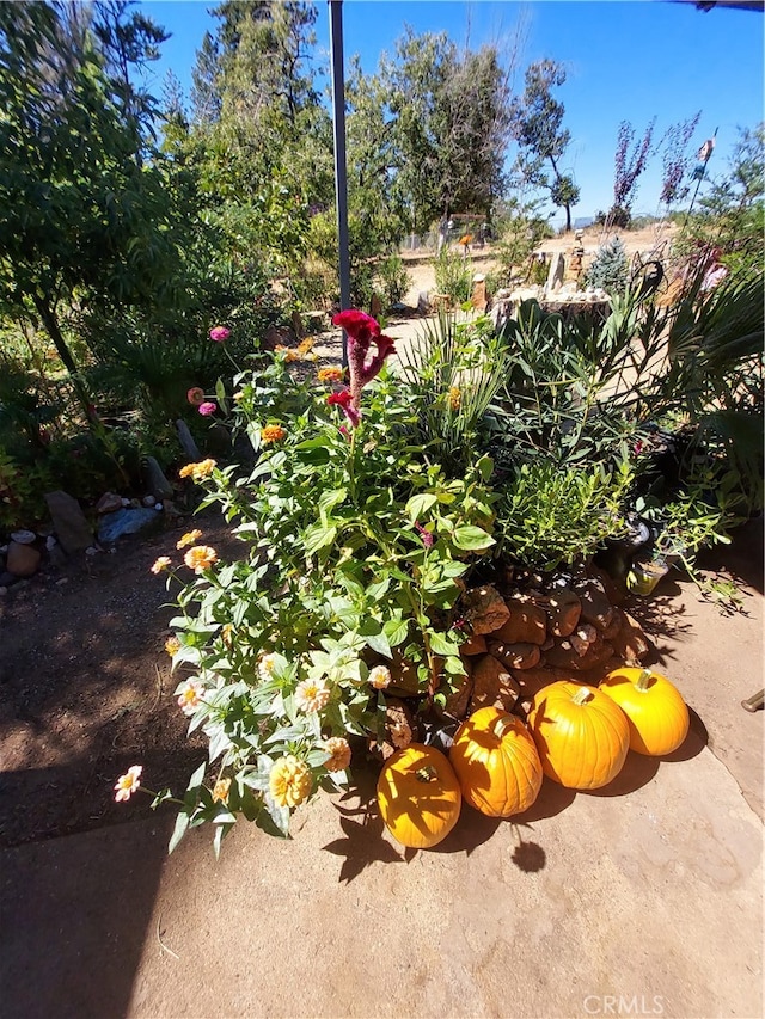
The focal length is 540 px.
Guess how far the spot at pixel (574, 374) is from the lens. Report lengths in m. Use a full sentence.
The spot at pixel (574, 374) has a depth from the camera of 1.77 m.
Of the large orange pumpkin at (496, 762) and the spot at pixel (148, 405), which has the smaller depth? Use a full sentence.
Between the large orange pumpkin at (496, 762) and the spot at pixel (148, 405), the lens is nearest to the large orange pumpkin at (496, 762).
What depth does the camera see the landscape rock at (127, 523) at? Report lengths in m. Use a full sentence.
The landscape rock at (127, 523) is at a depth of 2.40 m.
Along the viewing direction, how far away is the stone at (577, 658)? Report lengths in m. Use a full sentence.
In camera coordinates, the stone at (577, 658) has a depth of 1.63 m.
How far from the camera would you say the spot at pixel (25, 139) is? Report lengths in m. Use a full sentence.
Looking through the camera, the spot at pixel (25, 139) is about 2.03 m away.
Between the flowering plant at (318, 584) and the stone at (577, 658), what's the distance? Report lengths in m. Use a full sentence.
Measured point to point, the flowering plant at (318, 584) and the stone at (577, 658) are 0.85 m apart.
